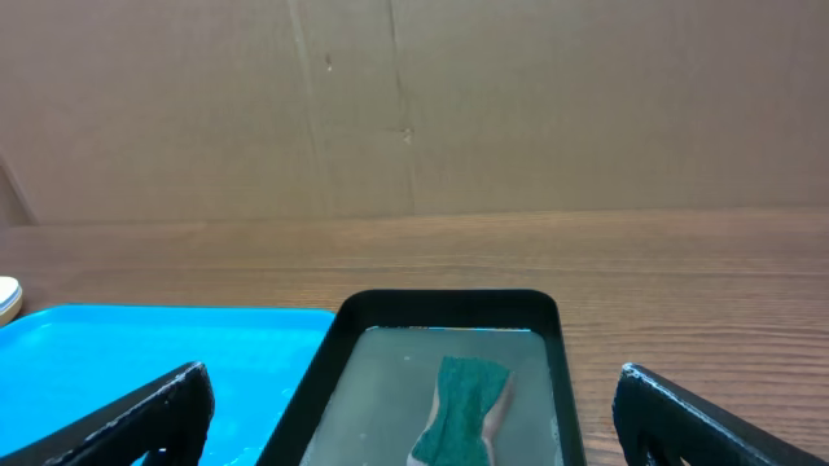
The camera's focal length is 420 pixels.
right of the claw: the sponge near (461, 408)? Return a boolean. true
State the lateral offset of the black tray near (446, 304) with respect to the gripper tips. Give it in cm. The side offset from the fingertips to the black tray near (446, 304) works out to 3.1 cm right.
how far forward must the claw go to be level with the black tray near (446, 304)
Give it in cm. Along the gripper's pointing direction, the black tray near (446, 304) lies ahead of the fingertips by 25.3 cm.
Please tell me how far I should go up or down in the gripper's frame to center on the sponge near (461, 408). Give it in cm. The TCP, moving up or down in gripper coordinates to center on the sponge near (461, 408), needs to go 15.3 cm down.
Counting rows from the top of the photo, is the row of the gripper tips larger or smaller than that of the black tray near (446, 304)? The row number is larger for the gripper tips.
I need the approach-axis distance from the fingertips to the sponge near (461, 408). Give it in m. Along the tool axis, the sponge near (461, 408) sits beyond the tool tip by 0.135 m.
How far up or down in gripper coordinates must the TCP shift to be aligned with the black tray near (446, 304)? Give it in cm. The gripper's vertical error to the black tray near (446, 304), expressed in its own frame, is 15.1 cm down.
